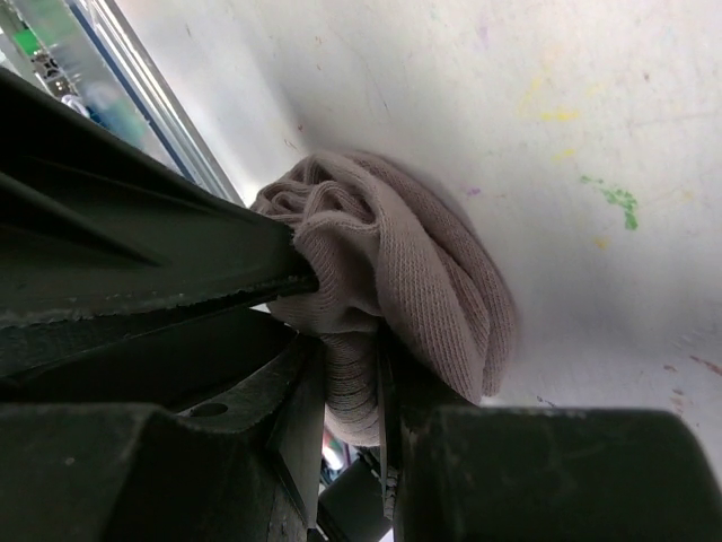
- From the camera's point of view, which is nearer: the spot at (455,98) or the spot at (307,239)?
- The spot at (455,98).
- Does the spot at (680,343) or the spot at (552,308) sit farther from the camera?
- The spot at (552,308).
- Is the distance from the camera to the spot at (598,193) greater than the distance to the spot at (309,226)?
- No.
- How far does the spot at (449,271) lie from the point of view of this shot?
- About 10 centimetres.
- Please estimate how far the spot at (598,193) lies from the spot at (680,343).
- About 3 centimetres.
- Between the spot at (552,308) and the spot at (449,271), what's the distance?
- About 2 centimetres.
